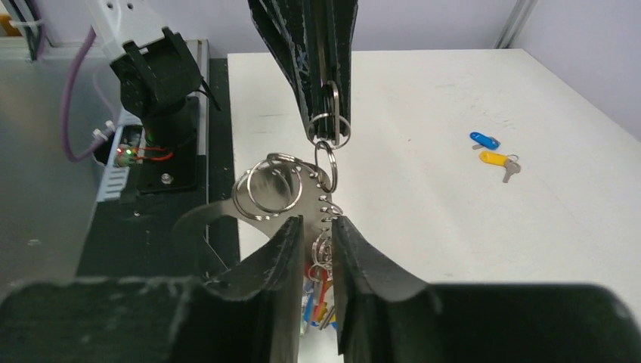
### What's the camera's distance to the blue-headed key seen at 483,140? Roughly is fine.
533 millimetres

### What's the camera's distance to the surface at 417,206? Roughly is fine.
433 millimetres

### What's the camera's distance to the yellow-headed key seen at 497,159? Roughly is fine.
506 millimetres

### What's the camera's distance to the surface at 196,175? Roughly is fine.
435 millimetres

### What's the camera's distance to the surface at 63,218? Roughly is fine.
377 millimetres

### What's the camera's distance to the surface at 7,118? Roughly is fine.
477 millimetres

